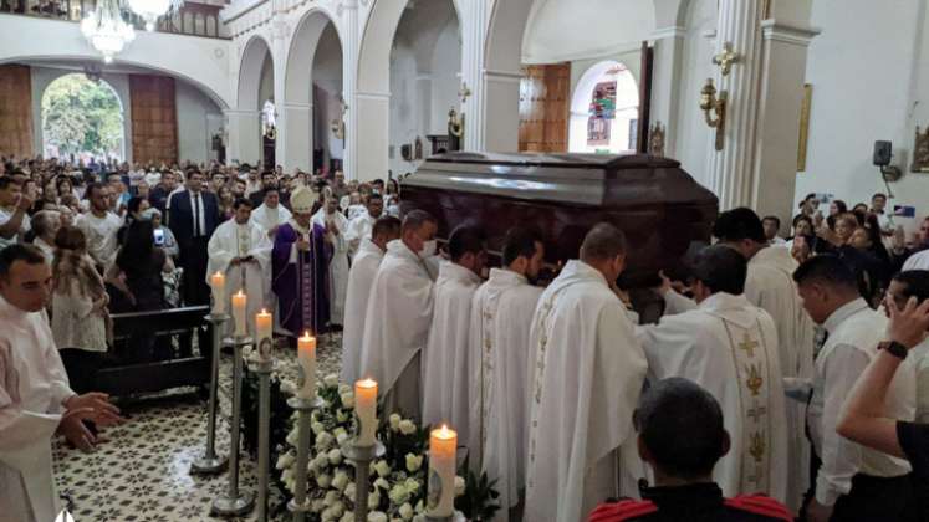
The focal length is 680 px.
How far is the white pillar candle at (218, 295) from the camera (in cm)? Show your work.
Endpoints: (217, 271), (217, 314)
True size ≈ 22.2 cm
Size in the image = 314 − 271 = 43 px
Distance from the camera = focal length × true size ÷ size in the image = 680 × 22.2 ÷ 43 = 351.1 cm
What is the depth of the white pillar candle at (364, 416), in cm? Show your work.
Endpoints: (366, 378), (366, 446)
True size ≈ 19.7 cm
Size in the image = 446 − 378 = 68 px
Distance from the camera = focal length × true size ÷ size in the image = 680 × 19.7 ÷ 68 = 197.0 cm
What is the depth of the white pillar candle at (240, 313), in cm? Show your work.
Endpoints: (240, 289), (240, 338)
True size ≈ 23.4 cm
Size in the image = 338 − 289 = 49 px
Distance from the camera = focal length × true size ÷ size in the image = 680 × 23.4 ÷ 49 = 324.7 cm
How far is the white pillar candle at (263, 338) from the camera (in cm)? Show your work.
Endpoints: (264, 308), (263, 359)
True size ≈ 21.8 cm
Size in the image = √((264 − 263)² + (359 − 308)²) = 51 px
Distance from the camera = focal length × true size ÷ size in the image = 680 × 21.8 ÷ 51 = 290.7 cm
